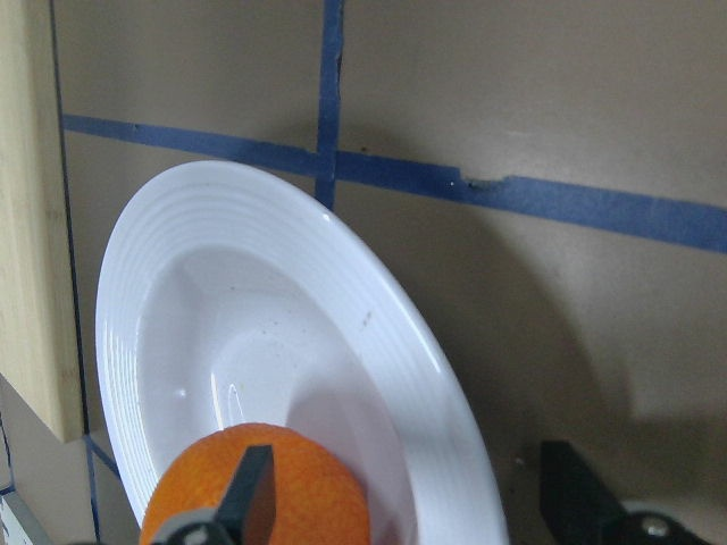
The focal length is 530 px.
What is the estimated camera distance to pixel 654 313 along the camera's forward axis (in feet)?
0.40

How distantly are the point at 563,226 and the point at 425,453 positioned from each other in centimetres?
6.8

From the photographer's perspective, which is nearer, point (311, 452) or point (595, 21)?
point (595, 21)

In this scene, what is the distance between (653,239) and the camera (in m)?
0.12

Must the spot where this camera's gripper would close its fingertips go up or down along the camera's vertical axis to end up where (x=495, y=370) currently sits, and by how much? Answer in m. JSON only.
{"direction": "up", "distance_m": 0.030}

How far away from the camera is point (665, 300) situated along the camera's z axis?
0.12 meters

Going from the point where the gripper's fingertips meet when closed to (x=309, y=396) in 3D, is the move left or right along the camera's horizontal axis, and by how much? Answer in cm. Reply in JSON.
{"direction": "left", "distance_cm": 3.4}

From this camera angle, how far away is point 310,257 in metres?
0.15

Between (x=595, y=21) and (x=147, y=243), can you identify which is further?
(x=147, y=243)

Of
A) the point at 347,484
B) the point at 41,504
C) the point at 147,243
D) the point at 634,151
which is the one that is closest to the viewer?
the point at 634,151

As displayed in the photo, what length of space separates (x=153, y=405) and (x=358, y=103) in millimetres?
177

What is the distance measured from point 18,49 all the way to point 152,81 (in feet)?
0.47

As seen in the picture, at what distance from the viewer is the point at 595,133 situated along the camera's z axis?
12.5cm

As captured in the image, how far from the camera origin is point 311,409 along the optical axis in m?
0.20

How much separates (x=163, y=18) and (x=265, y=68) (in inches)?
2.97

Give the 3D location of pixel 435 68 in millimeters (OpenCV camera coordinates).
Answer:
(19, -57, 149)

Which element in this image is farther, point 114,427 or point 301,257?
point 114,427

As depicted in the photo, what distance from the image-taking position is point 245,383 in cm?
22.7

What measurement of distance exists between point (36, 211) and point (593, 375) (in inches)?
14.07

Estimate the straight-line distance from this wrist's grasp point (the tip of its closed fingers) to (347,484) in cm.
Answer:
2.8

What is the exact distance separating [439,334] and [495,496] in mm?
53

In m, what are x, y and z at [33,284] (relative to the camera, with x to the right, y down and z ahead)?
(-0.241, 0.011, 0.375)

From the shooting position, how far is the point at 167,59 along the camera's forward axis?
237mm

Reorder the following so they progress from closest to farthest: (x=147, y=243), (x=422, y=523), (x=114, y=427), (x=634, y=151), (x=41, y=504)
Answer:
(x=634, y=151) → (x=422, y=523) → (x=147, y=243) → (x=114, y=427) → (x=41, y=504)

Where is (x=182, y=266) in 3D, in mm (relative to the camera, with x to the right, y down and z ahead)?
(-74, -1, 206)

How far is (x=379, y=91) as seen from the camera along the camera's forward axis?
0.535 feet

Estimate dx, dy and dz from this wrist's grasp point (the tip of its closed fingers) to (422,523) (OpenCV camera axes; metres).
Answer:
(0.003, 0.009, -0.018)
